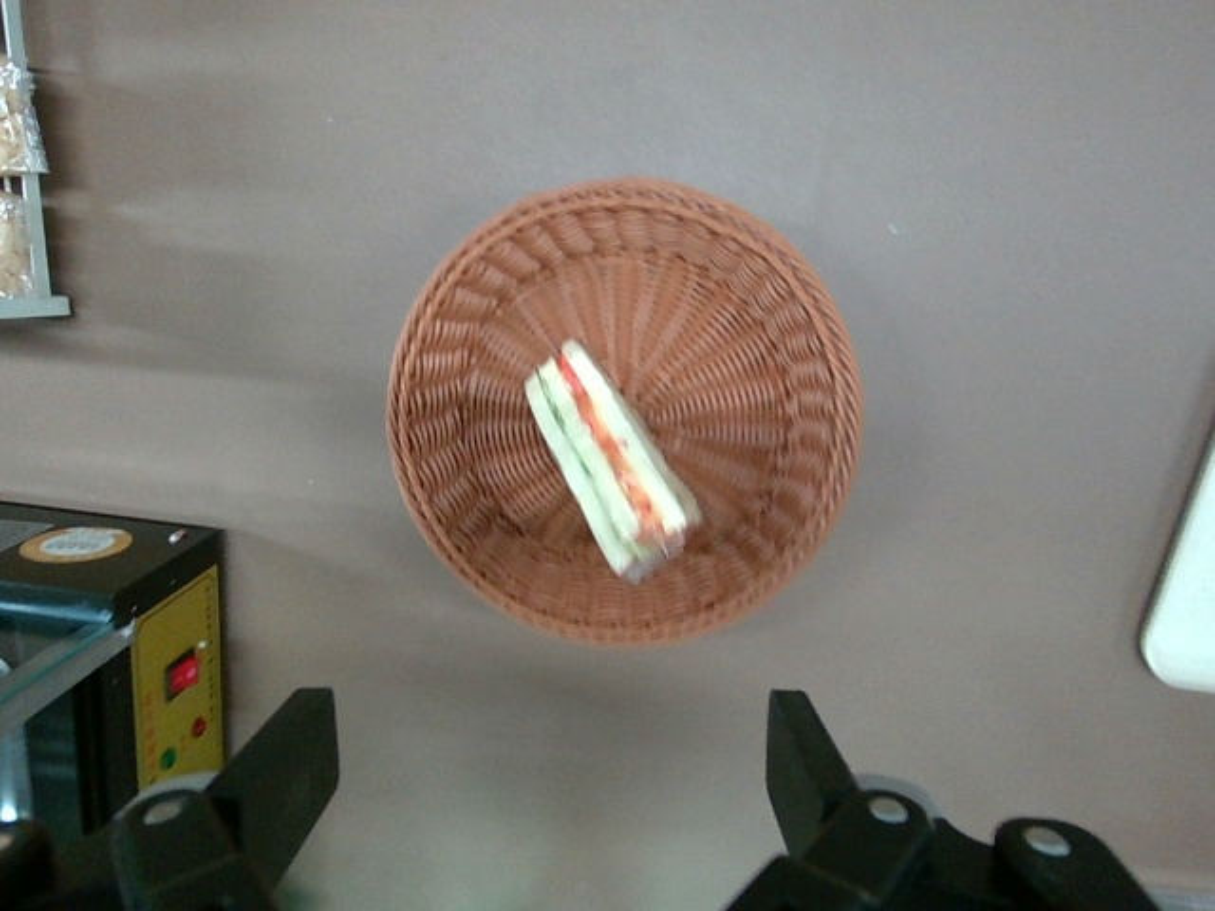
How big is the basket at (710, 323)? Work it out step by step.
Real size ≈ 29.1 cm
Edges: (460, 576), (791, 246)
Size in pixels = √((791 − 460)² + (576 − 246)²) = 467 px
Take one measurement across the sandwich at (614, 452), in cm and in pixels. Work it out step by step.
Real size ≈ 5.5 cm
Edges: (567, 486), (645, 431)
Size in pixels = √((645 − 567)² + (486 − 431)²) = 95 px
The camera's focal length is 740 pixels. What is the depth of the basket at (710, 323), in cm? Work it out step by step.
Distance from the camera = focal length × real size / size in pixels = 740 × 29.1 / 467 = 46.1 cm
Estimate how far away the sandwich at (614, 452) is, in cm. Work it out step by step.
Distance from the camera = focal length × real size / size in pixels = 740 × 5.5 / 95 = 42.8 cm
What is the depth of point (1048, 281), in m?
0.475
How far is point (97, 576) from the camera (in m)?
0.444
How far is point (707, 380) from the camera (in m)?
0.487
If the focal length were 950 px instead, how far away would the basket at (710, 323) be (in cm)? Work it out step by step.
Distance from the camera = focal length × real size / size in pixels = 950 × 29.1 / 467 = 59.2 cm
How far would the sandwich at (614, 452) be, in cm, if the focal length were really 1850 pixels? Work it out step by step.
Distance from the camera = focal length × real size / size in pixels = 1850 × 5.5 / 95 = 107.1 cm
